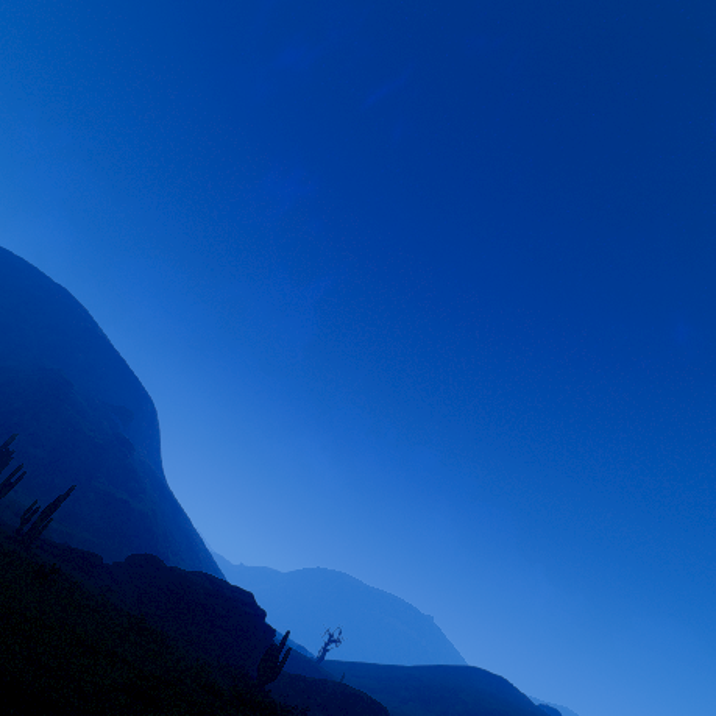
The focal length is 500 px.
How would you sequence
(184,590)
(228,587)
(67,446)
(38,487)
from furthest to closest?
(67,446)
(38,487)
(228,587)
(184,590)

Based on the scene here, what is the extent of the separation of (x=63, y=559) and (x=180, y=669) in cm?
2574

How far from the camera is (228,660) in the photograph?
115 ft

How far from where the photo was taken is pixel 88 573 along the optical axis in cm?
3462

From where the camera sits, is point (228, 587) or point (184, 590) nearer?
point (184, 590)

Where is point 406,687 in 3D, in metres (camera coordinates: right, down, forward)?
(7.67, 51.35, 76.59)

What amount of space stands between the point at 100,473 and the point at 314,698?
49726 millimetres

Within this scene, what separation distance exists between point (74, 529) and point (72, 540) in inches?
131

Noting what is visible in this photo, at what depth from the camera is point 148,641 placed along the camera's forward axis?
54.6ft

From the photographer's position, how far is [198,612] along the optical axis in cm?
3510

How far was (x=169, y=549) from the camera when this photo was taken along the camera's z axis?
77531 millimetres

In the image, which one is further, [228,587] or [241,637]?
[228,587]

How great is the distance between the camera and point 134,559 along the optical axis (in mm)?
39771

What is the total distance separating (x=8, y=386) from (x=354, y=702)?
6742 cm

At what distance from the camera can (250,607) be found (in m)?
39.1

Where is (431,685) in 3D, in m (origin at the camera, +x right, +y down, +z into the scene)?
(11.62, 51.40, 76.99)

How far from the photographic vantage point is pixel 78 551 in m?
34.6

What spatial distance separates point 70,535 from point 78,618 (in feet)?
182

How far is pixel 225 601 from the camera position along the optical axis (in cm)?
3764

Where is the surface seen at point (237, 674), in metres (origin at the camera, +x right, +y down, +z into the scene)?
(-5.85, 15.57, 24.23)

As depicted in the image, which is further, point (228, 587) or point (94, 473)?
point (94, 473)

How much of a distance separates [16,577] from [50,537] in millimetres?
42795

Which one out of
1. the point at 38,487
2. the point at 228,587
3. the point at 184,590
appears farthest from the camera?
the point at 38,487
